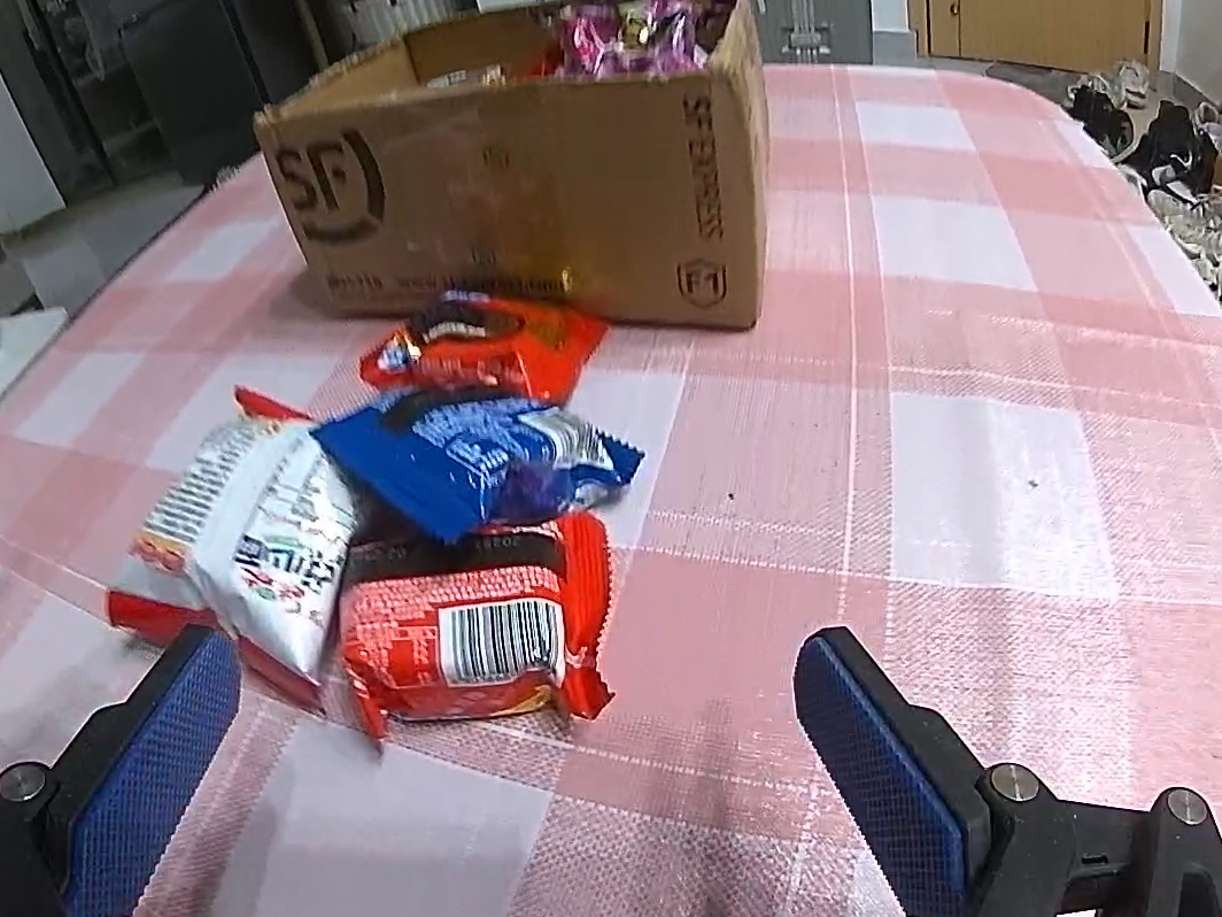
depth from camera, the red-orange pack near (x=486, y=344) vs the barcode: farther
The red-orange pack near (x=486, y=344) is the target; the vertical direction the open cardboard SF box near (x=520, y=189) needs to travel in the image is down.
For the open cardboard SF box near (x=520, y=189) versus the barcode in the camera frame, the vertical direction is up.
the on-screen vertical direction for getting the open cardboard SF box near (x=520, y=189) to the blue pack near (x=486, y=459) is down
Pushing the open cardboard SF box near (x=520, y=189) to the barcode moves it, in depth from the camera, closer
